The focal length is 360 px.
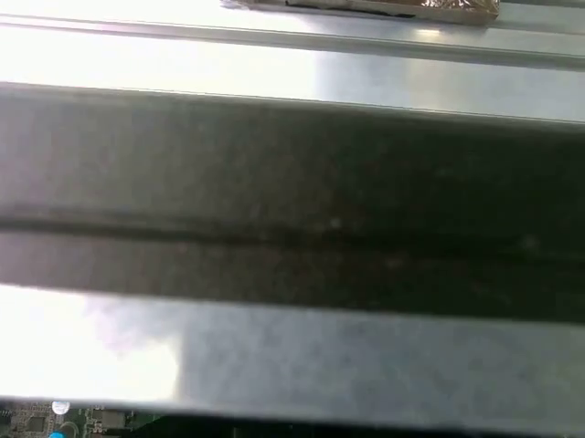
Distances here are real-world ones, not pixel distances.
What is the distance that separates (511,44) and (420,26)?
54 millimetres

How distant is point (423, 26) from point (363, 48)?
3.8 cm

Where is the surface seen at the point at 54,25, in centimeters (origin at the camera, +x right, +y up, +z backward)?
(-13.3, 11.2, -20.2)

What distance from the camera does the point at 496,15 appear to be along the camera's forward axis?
0.200m

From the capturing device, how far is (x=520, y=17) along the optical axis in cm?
21.1

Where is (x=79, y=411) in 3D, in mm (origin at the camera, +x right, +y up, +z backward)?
(-95, -86, -162)

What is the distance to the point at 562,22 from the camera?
0.212 metres

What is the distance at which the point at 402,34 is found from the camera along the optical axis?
208 millimetres

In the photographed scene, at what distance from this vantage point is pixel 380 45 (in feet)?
0.679

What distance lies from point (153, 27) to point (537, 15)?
0.224 meters

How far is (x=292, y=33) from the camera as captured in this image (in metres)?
0.206

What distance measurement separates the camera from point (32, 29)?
0.202m

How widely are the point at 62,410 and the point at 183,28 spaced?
203mm

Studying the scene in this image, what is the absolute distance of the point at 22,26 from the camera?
0.202 meters

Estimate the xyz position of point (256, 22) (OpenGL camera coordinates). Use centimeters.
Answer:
(-1.9, 11.5, -20.6)

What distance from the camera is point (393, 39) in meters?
0.207

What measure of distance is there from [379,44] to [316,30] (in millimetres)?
37
